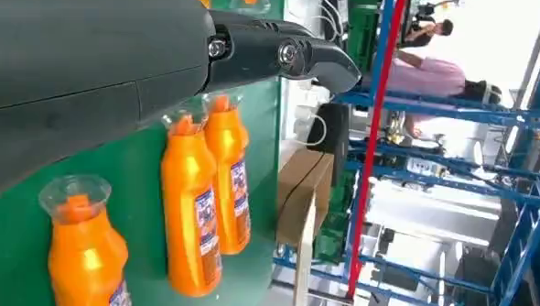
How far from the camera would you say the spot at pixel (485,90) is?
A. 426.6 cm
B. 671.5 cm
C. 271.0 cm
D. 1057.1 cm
C

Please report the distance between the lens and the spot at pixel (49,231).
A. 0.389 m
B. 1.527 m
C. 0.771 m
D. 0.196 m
A

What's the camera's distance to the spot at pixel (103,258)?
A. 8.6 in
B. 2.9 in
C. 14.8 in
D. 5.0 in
C

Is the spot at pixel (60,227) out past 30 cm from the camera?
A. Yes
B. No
A

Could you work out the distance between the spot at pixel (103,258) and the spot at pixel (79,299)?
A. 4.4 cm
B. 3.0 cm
A

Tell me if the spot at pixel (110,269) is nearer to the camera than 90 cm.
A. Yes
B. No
A

